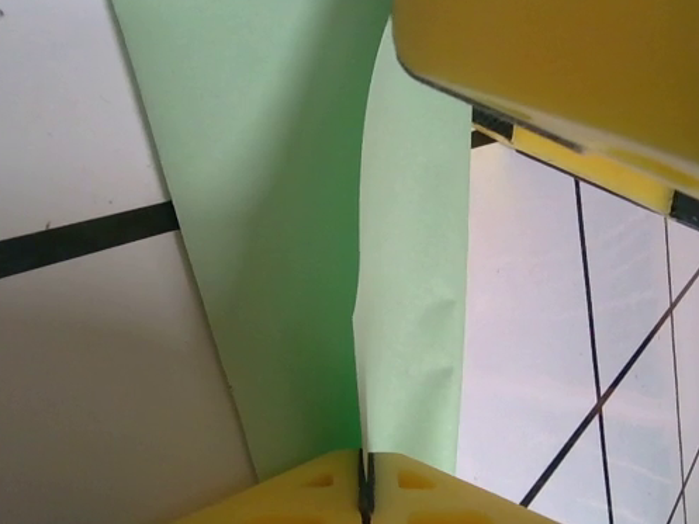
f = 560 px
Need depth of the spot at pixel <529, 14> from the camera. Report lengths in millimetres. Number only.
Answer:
43
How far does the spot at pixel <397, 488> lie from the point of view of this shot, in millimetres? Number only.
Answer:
76
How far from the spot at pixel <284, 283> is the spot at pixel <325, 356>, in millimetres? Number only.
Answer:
15
